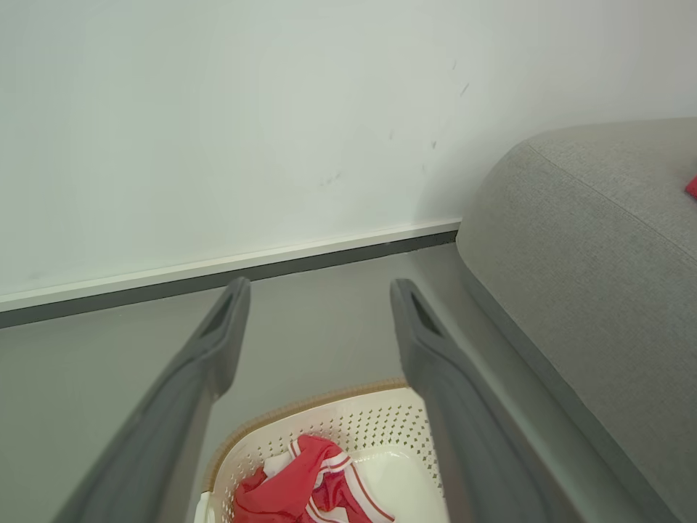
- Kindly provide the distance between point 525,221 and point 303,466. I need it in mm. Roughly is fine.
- The Euclidean distance from point 525,221 to point 303,466 measures 435 millimetres.
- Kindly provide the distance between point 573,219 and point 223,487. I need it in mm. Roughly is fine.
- The Euclidean distance from point 573,219 to point 223,487 measures 508 millimetres.
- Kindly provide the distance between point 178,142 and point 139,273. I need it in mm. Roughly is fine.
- The Euclidean distance from point 178,142 to point 139,273 measures 247 millimetres.
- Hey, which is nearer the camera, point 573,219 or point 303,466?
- Of the two, point 573,219 and point 303,466, the one nearest the camera is point 303,466.
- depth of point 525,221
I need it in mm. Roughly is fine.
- The photo places point 525,221 at a depth of 511 millimetres.
